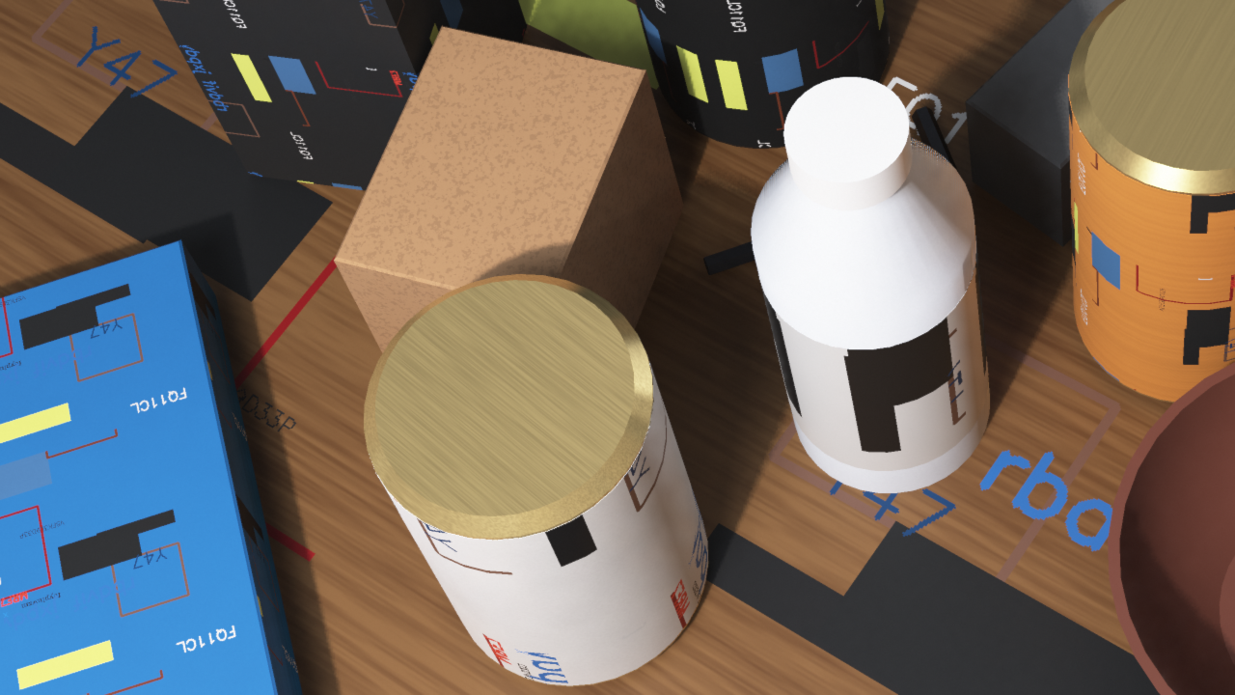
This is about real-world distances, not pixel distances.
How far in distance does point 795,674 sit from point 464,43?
20.2cm

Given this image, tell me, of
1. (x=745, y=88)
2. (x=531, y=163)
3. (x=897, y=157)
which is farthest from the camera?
(x=745, y=88)

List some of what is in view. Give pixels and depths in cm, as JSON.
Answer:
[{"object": "box", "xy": [513, 181], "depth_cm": 71.2}]

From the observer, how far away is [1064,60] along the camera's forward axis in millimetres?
737

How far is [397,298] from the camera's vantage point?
0.718 meters

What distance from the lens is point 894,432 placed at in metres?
0.698

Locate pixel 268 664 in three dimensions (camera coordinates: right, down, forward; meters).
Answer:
(-0.095, 0.086, 0.699)

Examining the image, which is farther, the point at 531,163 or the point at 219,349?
the point at 219,349

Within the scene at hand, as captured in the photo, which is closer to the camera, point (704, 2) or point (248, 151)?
point (704, 2)

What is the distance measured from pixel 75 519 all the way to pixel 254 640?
6.8cm

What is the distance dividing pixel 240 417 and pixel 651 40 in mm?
168

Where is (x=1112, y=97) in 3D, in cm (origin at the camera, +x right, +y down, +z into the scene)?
(12.3, -6.2, 63.9)

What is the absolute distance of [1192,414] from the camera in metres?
0.685

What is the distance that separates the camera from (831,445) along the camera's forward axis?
716 mm

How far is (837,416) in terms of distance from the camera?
27.39 inches

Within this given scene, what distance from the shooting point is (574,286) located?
2.152 ft

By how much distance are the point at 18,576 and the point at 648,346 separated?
7.64 inches

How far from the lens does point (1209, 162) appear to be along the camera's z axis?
24.62 inches
